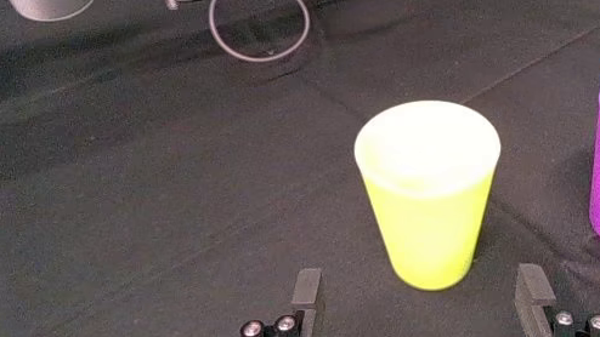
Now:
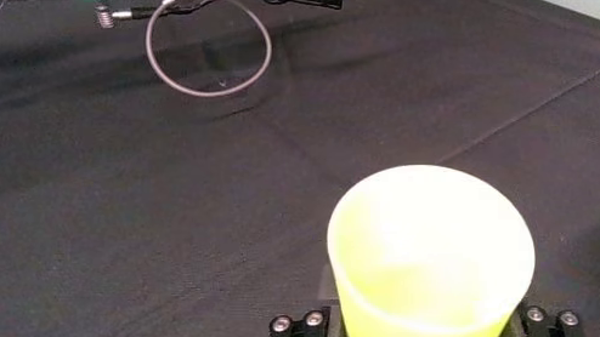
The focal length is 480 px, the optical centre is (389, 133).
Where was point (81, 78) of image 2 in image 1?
[152, 54]
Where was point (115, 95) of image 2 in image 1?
[183, 66]
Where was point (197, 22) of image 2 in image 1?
[240, 1]
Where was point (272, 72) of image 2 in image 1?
[311, 39]
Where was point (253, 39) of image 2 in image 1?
[293, 12]
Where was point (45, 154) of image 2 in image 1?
[137, 115]
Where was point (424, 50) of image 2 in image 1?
[441, 15]
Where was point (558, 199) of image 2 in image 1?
[552, 131]
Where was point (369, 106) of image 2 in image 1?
[395, 65]
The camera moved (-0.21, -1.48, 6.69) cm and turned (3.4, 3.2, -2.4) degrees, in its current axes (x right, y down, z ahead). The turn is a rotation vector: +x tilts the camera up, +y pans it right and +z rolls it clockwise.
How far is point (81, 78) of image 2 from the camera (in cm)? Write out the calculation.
In image 1: (152, 54)
Lens distortion: small
Without the rotation = (152, 54) rotated by (-3.4, -3.2, 2.4) degrees = (123, 71)
Parallax in x = 123 - 81 = 42 px
Pixels from centre = 123 - 389 = -266 px
Depth = (focal length × move right - pixels from centre × move ahead) / parallax = (480 × (-0.21) - (-266) × 6.69) / 42 = (-100.8 - (-1779.54)) / 42 = 1678.74 / 42 = 40.0 cm
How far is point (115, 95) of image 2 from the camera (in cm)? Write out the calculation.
In image 1: (183, 66)
Lens distortion: small
Without the rotation = (183, 66) rotated by (-3.4, -3.2, 2.4) degrees = (155, 84)
Parallax in x = 155 - 115 = 40 px
Pixels from centre = 155 - 389 = -234 px
Depth = (focal length × move right - pixels from centre × move ahead) / parallax = (480 × (-0.21) - (-234) × 6.69) / 40 = (-100.8 - (-1565.46)) / 40 = 1464.66 / 40 = 36.6 cm
